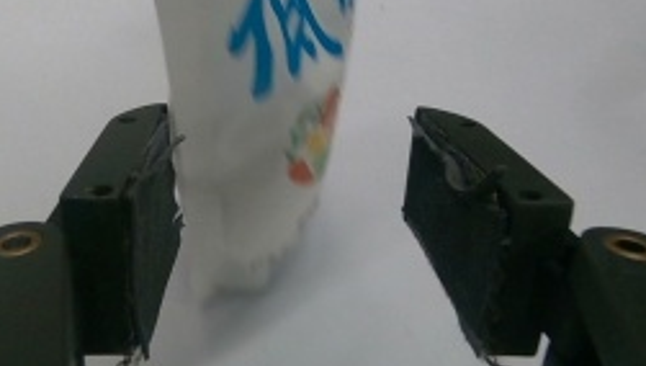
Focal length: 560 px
Euclidean the point at (3, 251)–the point at (608, 158) (cm): 29.3
proximity winner the point at (608, 158) vs the point at (3, 251): point at (3, 251)
point-to-point distance the point at (420, 65)–the point at (155, 140) (cm): 25.2
the point at (436, 39) depth value (cm): 34.2
depth diff the point at (420, 65) - the point at (155, 140) (cm): 23.0
depth reading for the point at (536, 192) (cm): 8.4
the point at (268, 277) camera depth (cm): 21.3
